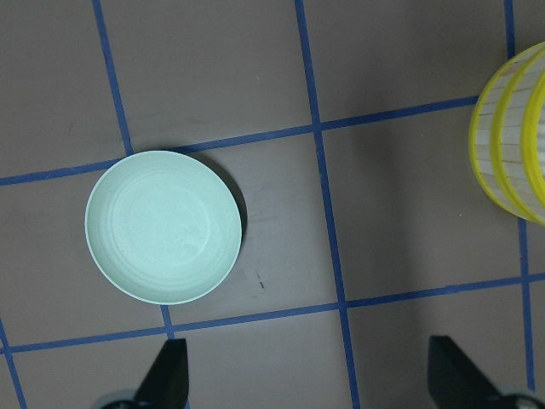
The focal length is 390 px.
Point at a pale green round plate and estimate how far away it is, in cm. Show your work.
Pixel: (163, 225)
Edges: (106, 171), (219, 284)
Size in pixels = sqrt((219 - 106)^2 + (284 - 171)^2) = 160 px
Real size ≈ 20.1 cm
Distance from the camera = focal length * real size / size in pixels = 390 * 20.1 / 160 = 49.0 cm
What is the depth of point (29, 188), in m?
0.528
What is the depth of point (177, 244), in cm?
52.9
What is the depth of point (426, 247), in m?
0.519
